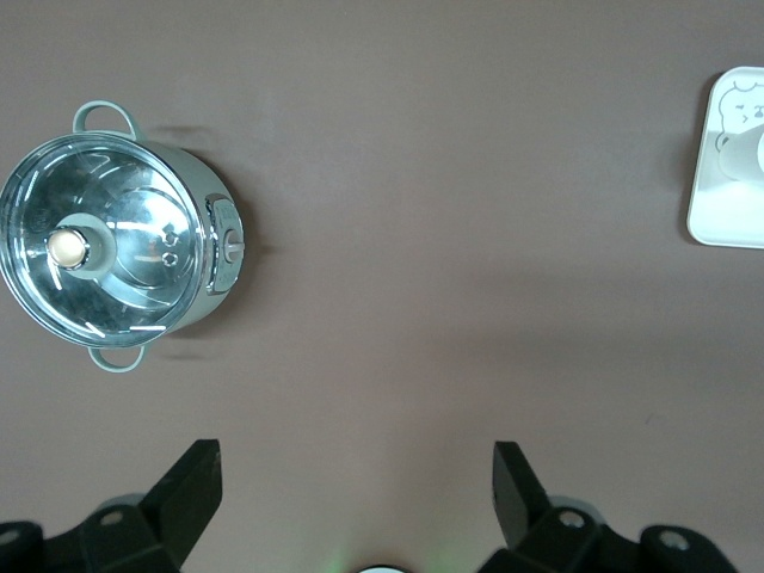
Q1. Are my fingertips within 70 centimetres of the pot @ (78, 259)?
1: Yes
2: No
A1. 1

